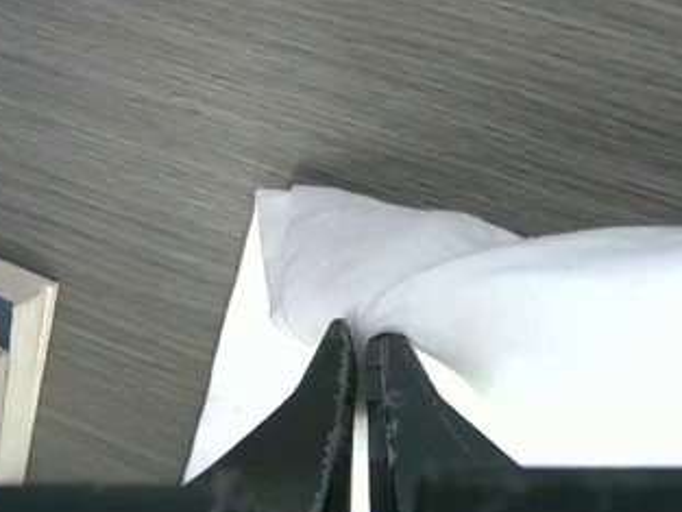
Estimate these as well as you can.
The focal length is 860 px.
Tell me if the point at <51, 190> is beyond 53 centimetres from the camera. (Y/N) N
Which one's nearer, the point at <384, 358> or the point at <524, 245>? the point at <384, 358>
How far away does the point at <164, 393> sit from the point where this was shot? (Unit: centimetres) approx. 29 centimetres
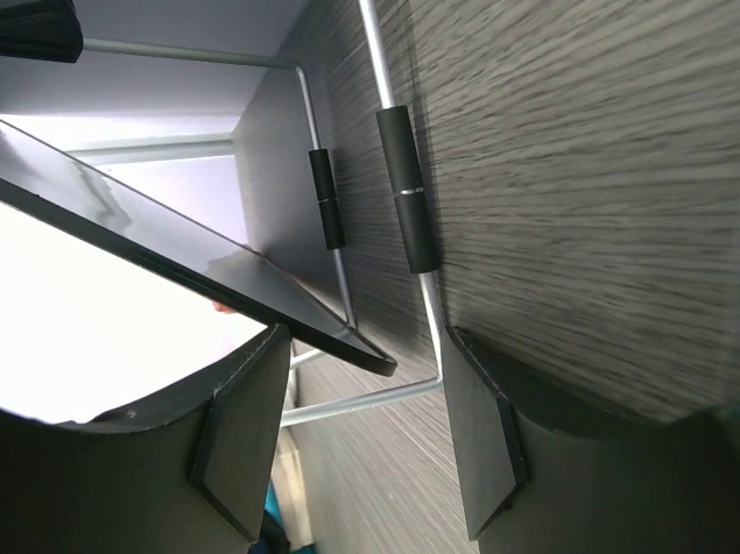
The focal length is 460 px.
Tell me if the point at <164, 535> is beyond 20 centimetres from the camera. (Y/N) N
Which one's nearer, the point at <600, 160> or the point at <372, 177>? the point at <600, 160>
How far away does the point at <566, 73> sit from the point where this was shot? (Unit: centimetres) approx. 9 centimetres
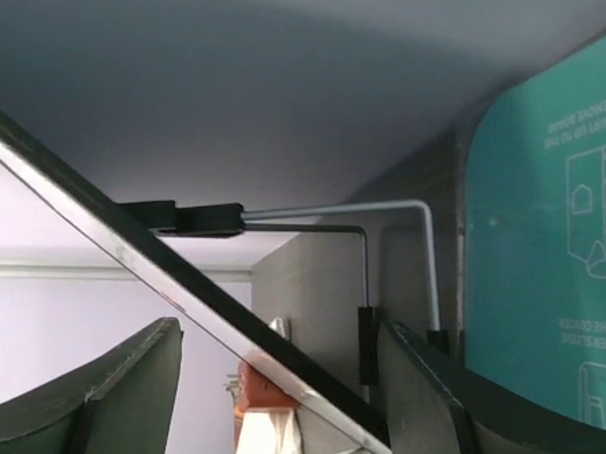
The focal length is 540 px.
Tell me if the point at <409, 334> is beyond 18 centimetres from the camera. (Y/N) N
Which one's nearer, the point at <521, 147> or the point at <602, 375>? the point at <602, 375>
How far away does the point at <435, 334> sit from the point where this was shot? (Unit: centimetres) approx. 27 centimetres
